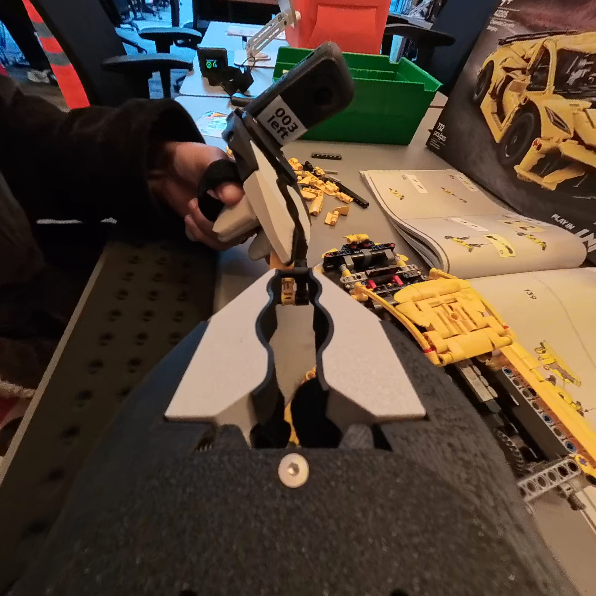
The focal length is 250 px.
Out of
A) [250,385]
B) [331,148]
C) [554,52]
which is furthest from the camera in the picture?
[331,148]

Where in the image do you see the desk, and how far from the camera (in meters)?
(380, 161), 0.466 meters

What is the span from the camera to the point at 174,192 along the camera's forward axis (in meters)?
0.244

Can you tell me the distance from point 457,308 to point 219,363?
171 mm

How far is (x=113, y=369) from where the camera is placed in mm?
175

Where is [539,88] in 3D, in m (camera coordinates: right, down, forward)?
(0.328, -0.284, 0.340)

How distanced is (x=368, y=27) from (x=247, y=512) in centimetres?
118.0

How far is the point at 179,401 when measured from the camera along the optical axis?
6.7cm

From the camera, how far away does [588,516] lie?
0.165 m

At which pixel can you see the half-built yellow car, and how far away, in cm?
[445,319], 17.2 cm

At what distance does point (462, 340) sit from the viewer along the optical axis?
0.534 feet

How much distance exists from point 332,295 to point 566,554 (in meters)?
0.221

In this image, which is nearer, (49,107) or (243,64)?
(49,107)

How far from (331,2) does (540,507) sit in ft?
3.778

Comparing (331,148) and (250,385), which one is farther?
(331,148)

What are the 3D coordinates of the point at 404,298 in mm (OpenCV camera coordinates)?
(77, 0, 181)

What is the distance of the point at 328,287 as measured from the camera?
0.115 meters

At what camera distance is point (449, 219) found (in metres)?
0.343

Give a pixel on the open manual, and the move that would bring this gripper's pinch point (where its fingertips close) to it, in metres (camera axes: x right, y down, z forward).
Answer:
(484, 225), offset (0.240, -0.077, 0.168)

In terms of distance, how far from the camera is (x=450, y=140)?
0.468 m
